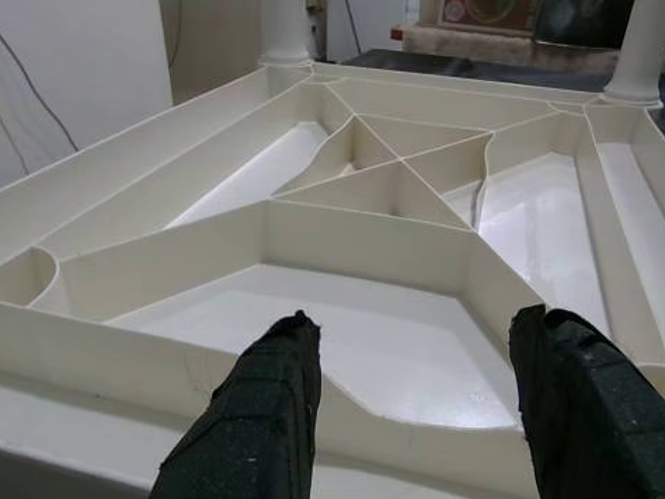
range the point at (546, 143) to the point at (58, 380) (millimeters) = 383
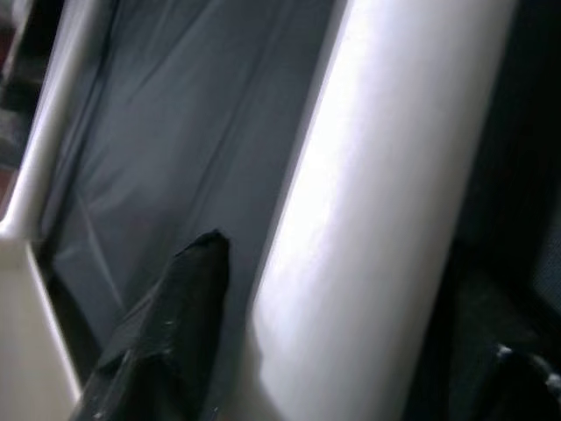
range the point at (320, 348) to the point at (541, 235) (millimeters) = 54
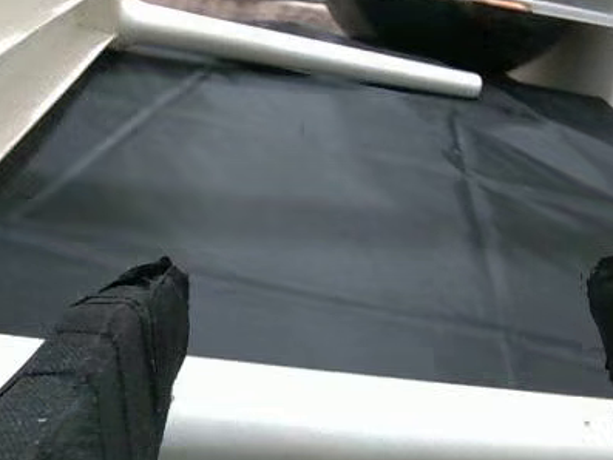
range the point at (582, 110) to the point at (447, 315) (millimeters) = 503
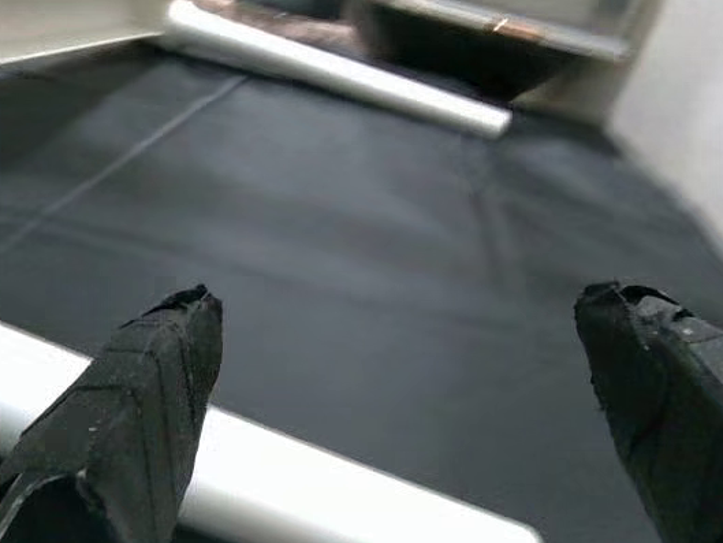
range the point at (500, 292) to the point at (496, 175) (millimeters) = 196
